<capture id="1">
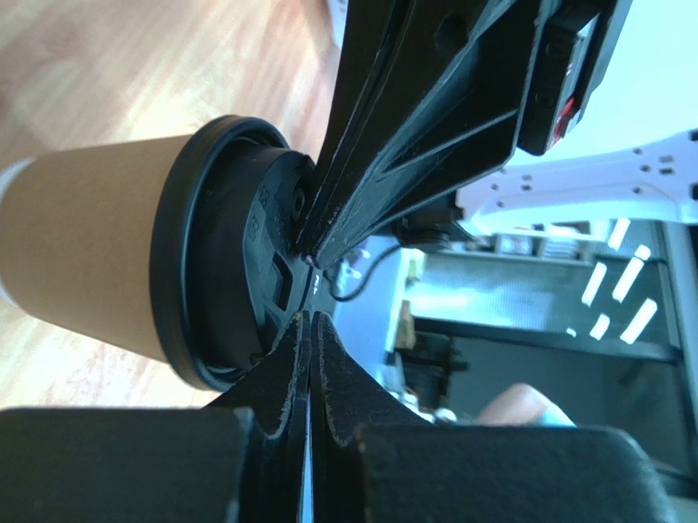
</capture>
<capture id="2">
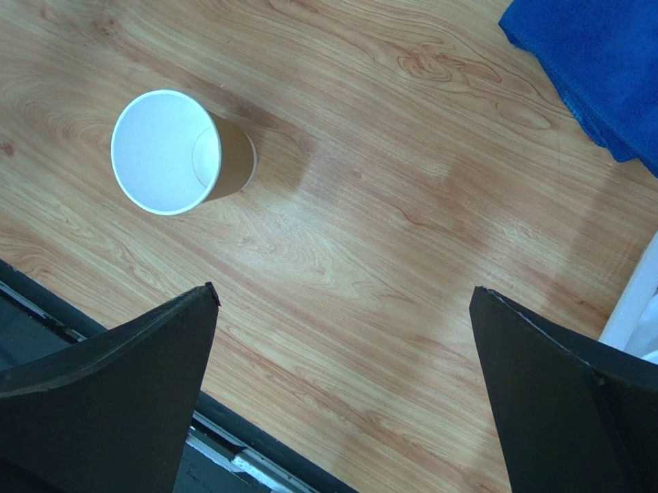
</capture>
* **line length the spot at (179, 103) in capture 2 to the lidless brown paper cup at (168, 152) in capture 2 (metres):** 0.06
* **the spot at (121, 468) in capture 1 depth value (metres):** 0.03
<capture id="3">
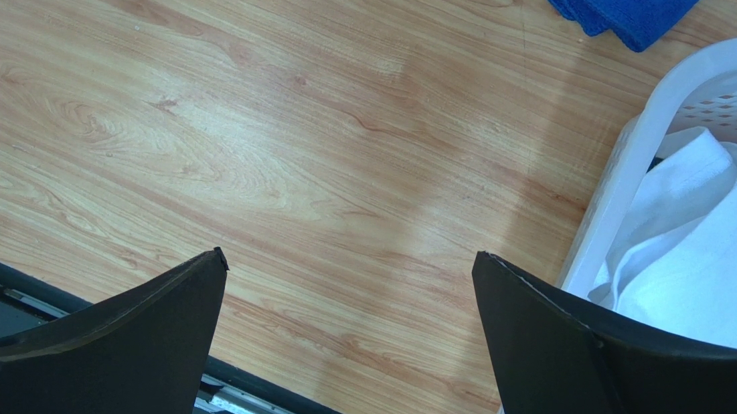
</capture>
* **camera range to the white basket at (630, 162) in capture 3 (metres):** 0.21
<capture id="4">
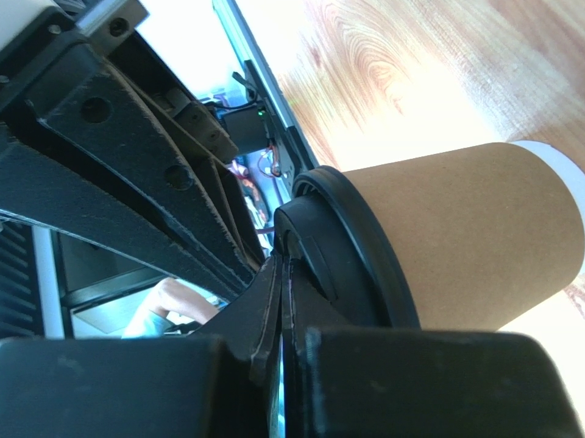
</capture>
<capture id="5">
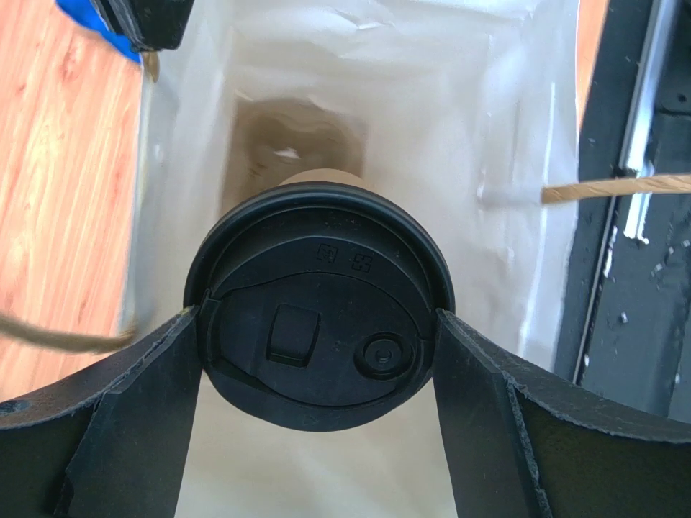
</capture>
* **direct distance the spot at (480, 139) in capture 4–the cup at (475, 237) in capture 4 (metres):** 0.08
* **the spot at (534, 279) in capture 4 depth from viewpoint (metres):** 0.13
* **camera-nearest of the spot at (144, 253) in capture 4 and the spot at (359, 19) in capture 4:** spot at (144, 253) in capture 4
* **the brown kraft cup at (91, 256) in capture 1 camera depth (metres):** 0.12
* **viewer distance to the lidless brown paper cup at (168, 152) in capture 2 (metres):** 0.37
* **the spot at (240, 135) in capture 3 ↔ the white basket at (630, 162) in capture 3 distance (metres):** 0.26
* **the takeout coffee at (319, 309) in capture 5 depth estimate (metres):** 0.14
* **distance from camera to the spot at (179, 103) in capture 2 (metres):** 0.32
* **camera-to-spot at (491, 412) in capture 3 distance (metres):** 0.38
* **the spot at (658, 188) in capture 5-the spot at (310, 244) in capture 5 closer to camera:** spot at (310, 244) in capture 5
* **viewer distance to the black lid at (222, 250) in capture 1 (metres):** 0.12
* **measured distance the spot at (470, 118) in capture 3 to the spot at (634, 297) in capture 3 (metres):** 0.15
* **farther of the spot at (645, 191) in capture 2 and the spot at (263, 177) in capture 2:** spot at (263, 177) in capture 2
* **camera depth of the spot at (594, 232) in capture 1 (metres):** 4.44
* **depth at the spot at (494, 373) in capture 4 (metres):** 0.03
